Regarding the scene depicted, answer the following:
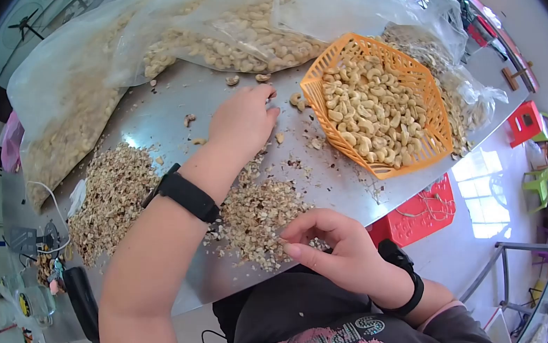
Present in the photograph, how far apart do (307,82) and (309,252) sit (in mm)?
218

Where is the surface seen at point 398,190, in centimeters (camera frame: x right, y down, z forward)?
(19.5, 2.4, 29.5)

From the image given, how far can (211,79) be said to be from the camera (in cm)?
34.1

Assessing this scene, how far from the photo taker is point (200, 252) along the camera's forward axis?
0.913ft

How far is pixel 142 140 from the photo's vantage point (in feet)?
1.05

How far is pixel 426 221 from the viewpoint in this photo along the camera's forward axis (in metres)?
0.49

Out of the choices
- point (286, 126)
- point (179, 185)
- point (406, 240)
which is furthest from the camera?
point (406, 240)

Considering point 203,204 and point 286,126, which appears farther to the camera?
point 286,126

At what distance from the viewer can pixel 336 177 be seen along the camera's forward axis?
0.30 m

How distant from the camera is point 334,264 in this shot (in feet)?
0.58

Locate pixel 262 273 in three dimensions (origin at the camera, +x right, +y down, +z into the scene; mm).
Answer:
(-16, 138, 270)

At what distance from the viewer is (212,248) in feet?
0.91

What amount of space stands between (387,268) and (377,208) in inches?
4.78

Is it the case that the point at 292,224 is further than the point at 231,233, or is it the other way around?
the point at 231,233

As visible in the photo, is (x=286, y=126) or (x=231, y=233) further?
(x=286, y=126)

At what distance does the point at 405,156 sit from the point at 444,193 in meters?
0.40

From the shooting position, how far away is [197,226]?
0.621 ft

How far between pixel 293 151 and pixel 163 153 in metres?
0.20

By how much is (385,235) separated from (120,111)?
0.69m

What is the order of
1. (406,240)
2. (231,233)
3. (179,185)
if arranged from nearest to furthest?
1. (179,185)
2. (231,233)
3. (406,240)

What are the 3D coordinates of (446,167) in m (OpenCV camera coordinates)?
(0.320, -0.020, 0.306)

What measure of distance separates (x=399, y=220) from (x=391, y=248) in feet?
0.96

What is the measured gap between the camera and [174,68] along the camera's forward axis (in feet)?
1.16
